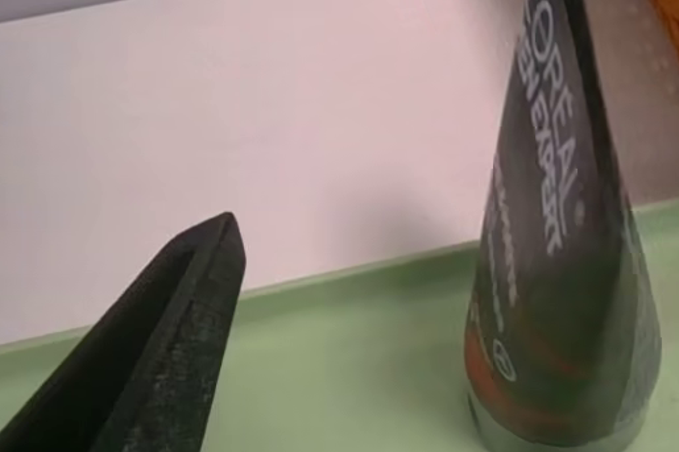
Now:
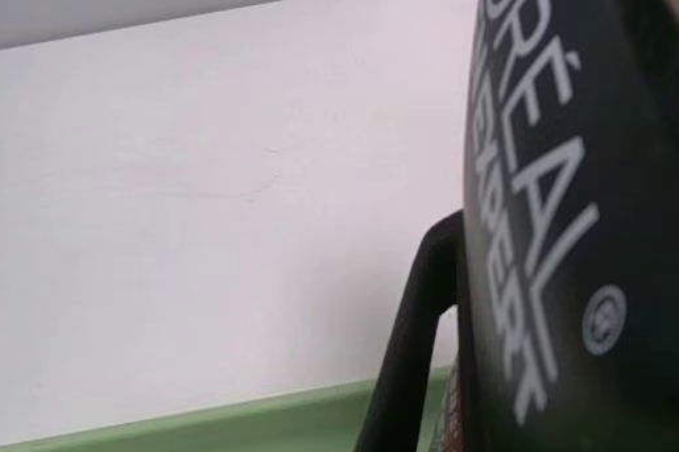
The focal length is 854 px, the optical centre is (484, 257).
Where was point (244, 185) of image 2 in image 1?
[255, 127]
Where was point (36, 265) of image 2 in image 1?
[97, 194]
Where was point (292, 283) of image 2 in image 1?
[303, 200]
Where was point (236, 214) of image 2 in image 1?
[252, 150]
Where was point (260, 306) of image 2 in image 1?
[282, 217]
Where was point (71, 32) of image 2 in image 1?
[86, 2]
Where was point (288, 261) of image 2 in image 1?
[298, 184]
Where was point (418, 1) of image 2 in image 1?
out of view
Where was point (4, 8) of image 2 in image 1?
out of view
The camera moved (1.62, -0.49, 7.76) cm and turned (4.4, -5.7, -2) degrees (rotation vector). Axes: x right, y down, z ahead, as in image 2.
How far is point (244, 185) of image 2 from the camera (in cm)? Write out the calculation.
Match in image 1: (255, 127)
Lens distortion: small
With the camera's turn undone = (255, 127) rotated by (-4.4, 5.7, 2) degrees = (349, 189)
Disparity in x = 349 - 244 = 105 px
Pixels from centre = 349 - 484 = -135 px
Depth = (focal length * move right - pixels from centre * move ahead) / disparity = (854 * 1.62 - (-135) * 7.76) / 105 = (1383.48 - (-1047.6)) / 105 = 2431.08 / 105 = 23.2 cm
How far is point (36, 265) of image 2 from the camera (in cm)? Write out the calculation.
Match in image 1: (97, 194)
Lens distortion: small
With the camera's turn undone = (97, 194) rotated by (-4.4, 5.7, 2) degrees = (198, 249)
Disparity in x = 198 - 36 = 162 px
Pixels from centre = 198 - 484 = -286 px
Depth = (focal length * move right - pixels from centre * move ahead) / disparity = (854 * 1.62 - (-286) * 7.76) / 162 = (1383.48 - (-2219.36)) / 162 = 3602.84 / 162 = 22.2 cm
